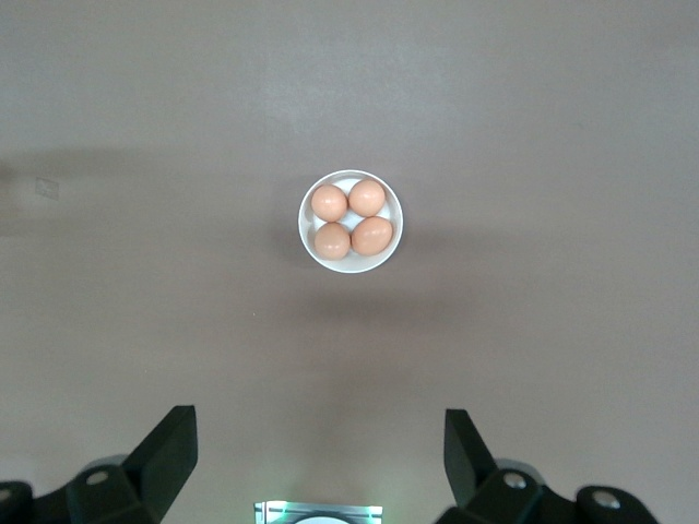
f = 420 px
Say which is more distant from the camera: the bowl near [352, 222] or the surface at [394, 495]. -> The surface at [394, 495].
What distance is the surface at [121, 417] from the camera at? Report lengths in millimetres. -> 613 millimetres.
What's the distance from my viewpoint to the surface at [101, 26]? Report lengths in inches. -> 18.8 inches.
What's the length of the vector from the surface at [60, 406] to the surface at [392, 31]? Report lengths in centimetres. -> 68.0 centimetres.
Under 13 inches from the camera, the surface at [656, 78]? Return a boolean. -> False
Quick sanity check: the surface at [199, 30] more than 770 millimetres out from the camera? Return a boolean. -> False
